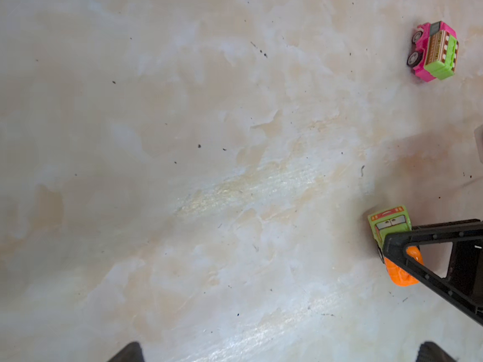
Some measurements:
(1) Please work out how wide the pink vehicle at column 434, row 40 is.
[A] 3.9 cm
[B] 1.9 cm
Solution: [A] 3.9 cm
